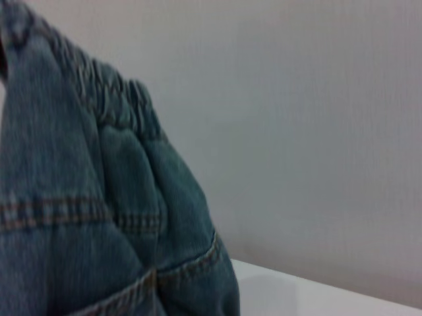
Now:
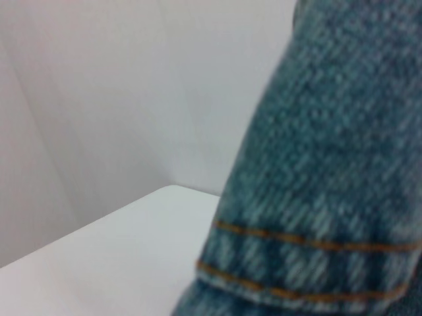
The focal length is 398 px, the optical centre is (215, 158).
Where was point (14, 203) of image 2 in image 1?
out of view
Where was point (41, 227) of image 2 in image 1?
out of view
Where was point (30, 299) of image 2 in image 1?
out of view
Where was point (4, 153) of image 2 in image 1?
out of view
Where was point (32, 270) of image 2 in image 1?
out of view
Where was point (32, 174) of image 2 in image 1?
out of view
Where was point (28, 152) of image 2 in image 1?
out of view
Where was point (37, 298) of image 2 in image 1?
out of view
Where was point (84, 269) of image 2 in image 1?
out of view
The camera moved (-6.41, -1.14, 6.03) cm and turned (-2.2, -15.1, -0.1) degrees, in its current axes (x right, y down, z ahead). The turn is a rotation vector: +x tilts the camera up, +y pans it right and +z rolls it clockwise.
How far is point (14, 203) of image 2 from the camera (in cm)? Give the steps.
Match in image 1: out of view, so can't triangulate
Depth ≈ 105.6 cm
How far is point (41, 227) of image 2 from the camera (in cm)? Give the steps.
Match in image 1: out of view, so can't triangulate
Depth ≈ 111.1 cm
